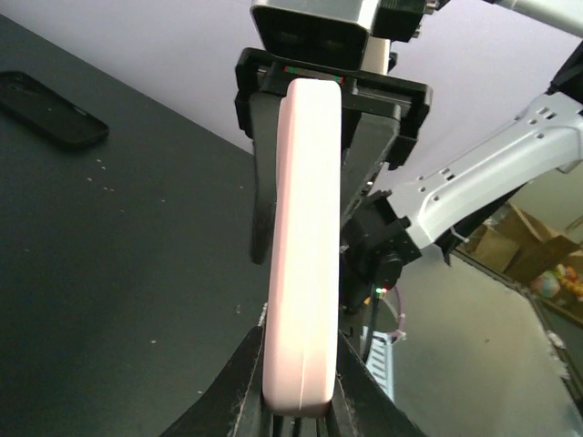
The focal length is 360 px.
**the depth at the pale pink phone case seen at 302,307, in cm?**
6.6 centimeters

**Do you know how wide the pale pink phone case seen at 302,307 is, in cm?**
1.3 centimeters

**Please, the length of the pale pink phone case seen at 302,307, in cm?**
7.2 centimeters

